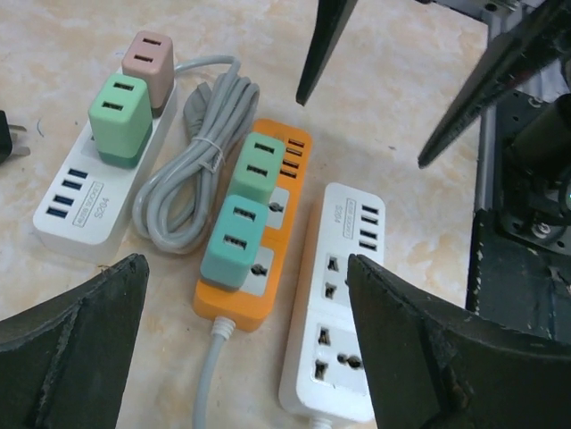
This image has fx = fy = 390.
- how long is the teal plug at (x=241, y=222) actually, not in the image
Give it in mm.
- About 52 mm
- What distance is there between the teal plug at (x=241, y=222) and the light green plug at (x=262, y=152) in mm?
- About 51 mm
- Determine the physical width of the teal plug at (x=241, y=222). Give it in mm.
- About 25 mm
